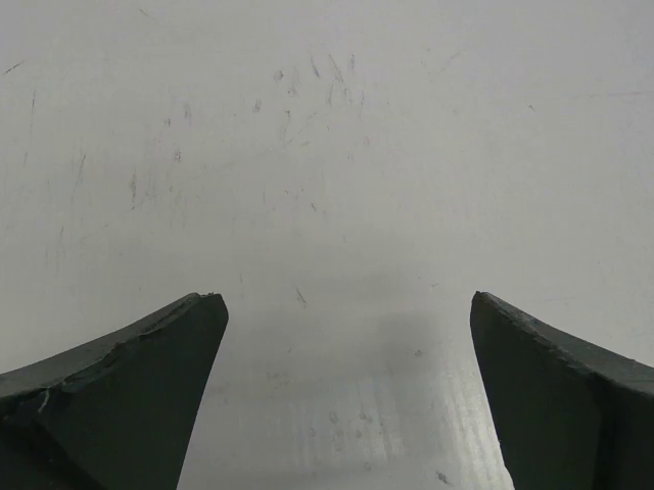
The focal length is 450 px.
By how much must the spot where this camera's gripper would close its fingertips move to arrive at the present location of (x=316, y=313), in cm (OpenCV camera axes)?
(-1.0, 1.1, 5.1)

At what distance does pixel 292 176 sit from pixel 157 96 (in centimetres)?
9.0

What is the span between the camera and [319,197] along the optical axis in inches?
8.67

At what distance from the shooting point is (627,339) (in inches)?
7.51

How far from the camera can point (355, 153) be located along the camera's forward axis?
22.8 centimetres

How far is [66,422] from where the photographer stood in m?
0.07

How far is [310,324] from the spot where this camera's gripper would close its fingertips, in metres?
0.05

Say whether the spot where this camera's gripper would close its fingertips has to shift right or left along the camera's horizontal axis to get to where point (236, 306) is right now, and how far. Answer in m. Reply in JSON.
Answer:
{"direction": "left", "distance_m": 0.046}

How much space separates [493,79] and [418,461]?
7.83 inches

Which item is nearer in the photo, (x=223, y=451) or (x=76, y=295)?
(x=223, y=451)

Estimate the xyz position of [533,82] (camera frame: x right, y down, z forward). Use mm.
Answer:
(115, -90, 240)

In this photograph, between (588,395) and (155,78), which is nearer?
(588,395)

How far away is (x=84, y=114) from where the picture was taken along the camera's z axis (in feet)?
0.80

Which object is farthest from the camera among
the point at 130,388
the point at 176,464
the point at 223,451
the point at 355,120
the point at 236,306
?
the point at 355,120

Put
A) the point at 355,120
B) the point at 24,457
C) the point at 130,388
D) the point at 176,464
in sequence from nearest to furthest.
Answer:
the point at 24,457 < the point at 130,388 < the point at 176,464 < the point at 355,120

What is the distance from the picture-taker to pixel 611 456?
69 millimetres

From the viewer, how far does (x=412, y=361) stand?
0.19 m

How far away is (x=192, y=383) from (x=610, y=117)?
0.24 meters

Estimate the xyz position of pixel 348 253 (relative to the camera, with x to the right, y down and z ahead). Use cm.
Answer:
(1.1, 0.4, 21.0)

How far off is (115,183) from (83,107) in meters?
0.05

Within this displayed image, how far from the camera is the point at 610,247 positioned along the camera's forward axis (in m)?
0.21

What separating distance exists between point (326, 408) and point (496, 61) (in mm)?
206

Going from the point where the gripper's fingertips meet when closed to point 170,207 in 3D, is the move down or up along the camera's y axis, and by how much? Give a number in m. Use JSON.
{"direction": "up", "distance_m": 0.038}

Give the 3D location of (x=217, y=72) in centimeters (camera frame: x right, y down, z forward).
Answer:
(-6.1, -9.6, 24.9)

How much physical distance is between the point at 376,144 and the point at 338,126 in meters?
0.02

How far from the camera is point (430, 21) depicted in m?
0.26

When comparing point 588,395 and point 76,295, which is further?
point 76,295
